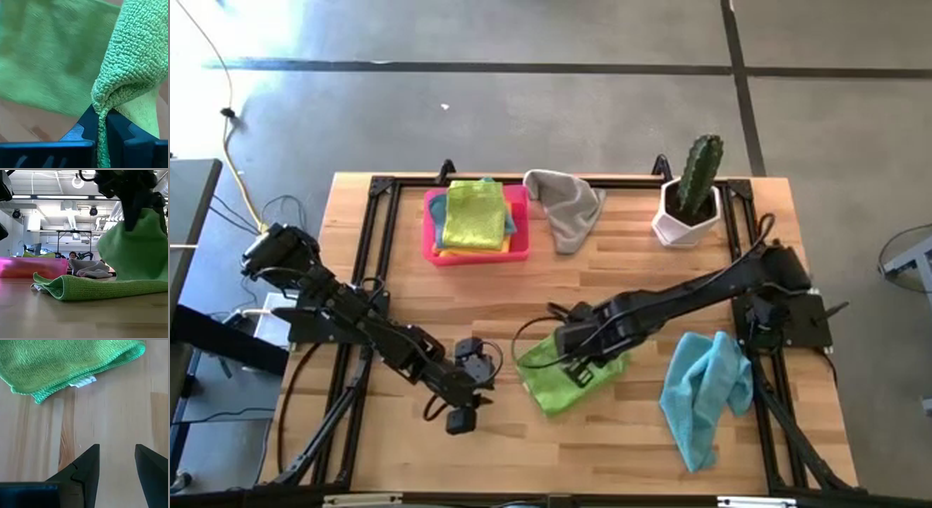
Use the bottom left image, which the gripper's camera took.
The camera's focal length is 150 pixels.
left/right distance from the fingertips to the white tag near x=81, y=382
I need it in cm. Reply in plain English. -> Just about 3.4 cm left.
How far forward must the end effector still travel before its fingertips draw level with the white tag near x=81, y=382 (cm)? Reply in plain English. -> 5.8 cm in the pointing direction.
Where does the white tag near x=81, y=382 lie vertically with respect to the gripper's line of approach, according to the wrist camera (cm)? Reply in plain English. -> I'd say 4.5 cm up.
